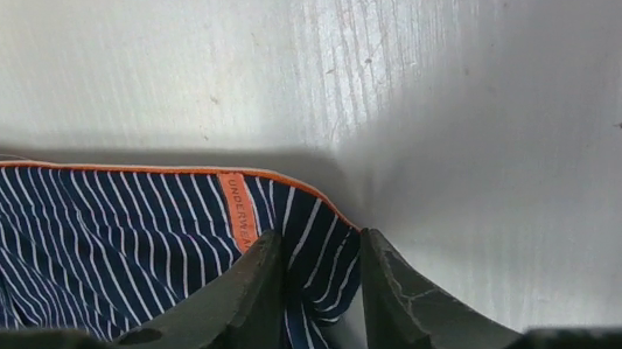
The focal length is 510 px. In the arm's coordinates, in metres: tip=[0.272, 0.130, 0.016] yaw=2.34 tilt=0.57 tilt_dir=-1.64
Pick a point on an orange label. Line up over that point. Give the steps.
Orange label: at (233, 181)
Spot straight below the gripper: (324, 232)
Gap right in the picture ≈ -0.031 m
Gap up in the picture ≈ 0.009 m
Picture right, in the arm's axes = (cos(yaw), sin(yaw)) = (cos(2.34), sin(2.34)) = (-0.696, 0.718)
Picture up, in the arm's axes = (-sin(yaw), cos(yaw)) = (-0.718, -0.696)
Move = gap right × picture right + gap up × picture up = -0.031 × (-0.696, 0.718) + 0.009 × (-0.718, -0.696) = (0.015, -0.029) m
New position = tip + move = (0.272, 0.130) + (0.015, -0.029) = (0.287, 0.101) m
Distance to move = √(0.015² + (-0.029)²) = 0.033 m
Lined up before the move (within 0.02 m)? 0.033 ≥ 0.02, so no
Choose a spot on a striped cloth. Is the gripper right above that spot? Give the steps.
Striped cloth: at (23, 243)
Spot straight below the gripper: (324, 232)
Gap right in the picture ≈ -0.146 m
Gap up in the picture ≈ -0.043 m
Picture right, in the arm's axes = (cos(yaw), sin(yaw)) = (cos(2.34), sin(2.34)) = (-0.696, 0.718)
Picture up, in the arm's axes = (-sin(yaw), cos(yaw)) = (-0.718, -0.696)
Move = gap right × picture right + gap up × picture up = -0.146 × (-0.696, 0.718) + (-0.043) × (-0.718, -0.696) = (0.132, -0.075) m
New position = tip + move = (0.272, 0.130) + (0.132, -0.075) = (0.404, 0.055) m
Distance to move = √(0.132² + (-0.075)²) = 0.152 m
Lined up (within 0.02 m)? 0.152 ≥ 0.02, so no
